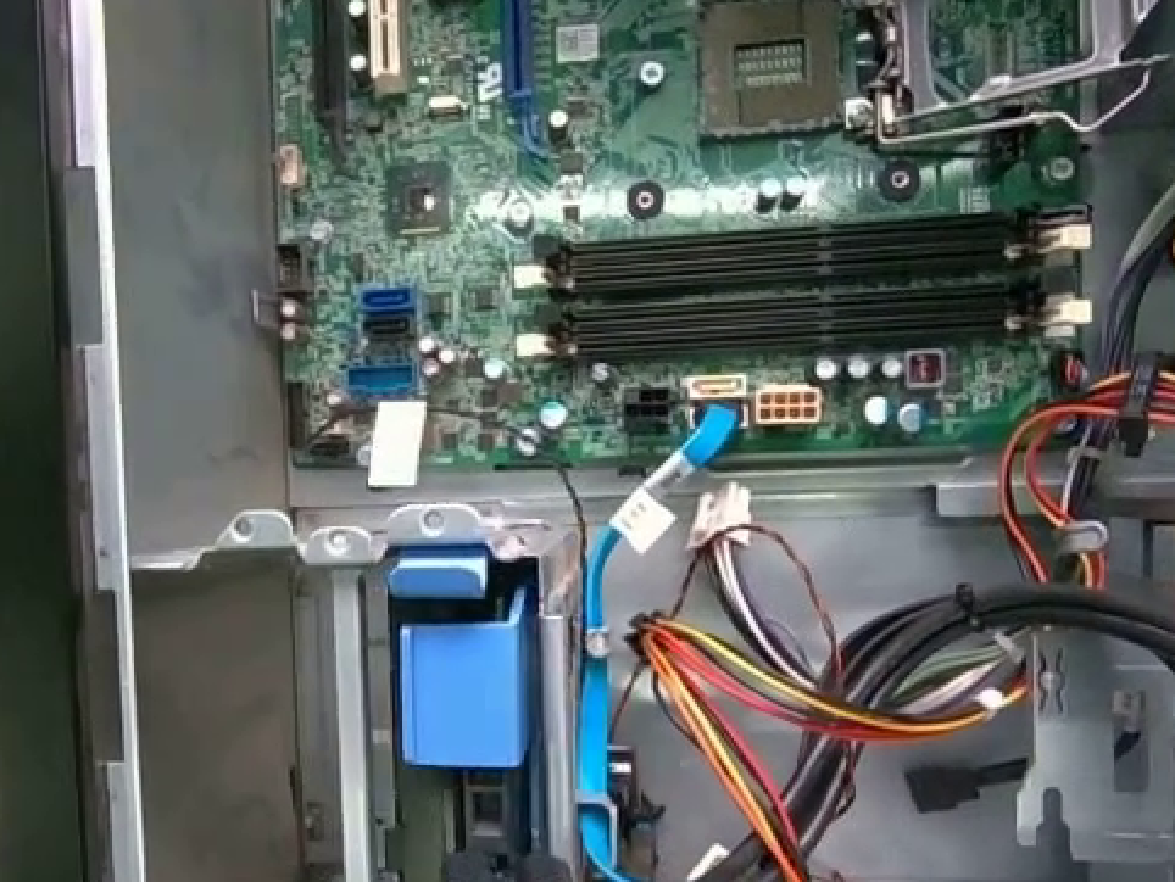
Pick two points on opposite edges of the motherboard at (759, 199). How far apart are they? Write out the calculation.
Actual size ≈ 24.4 cm
Opposite edges: (279, 199), (1081, 199)
Size in pixels = 1081 - 279 = 802 px
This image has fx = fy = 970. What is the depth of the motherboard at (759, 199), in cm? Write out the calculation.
Depth = focal length × actual size / size in pixels = 970 × 24.4 / 802 = 29.5 cm
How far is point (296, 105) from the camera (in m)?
0.318
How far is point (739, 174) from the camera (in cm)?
29.5
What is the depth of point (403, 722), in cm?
17.8
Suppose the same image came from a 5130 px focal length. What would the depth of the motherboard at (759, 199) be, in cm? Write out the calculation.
Depth = focal length × actual size / size in pixels = 5130 × 24.4 / 802 = 156.1 cm
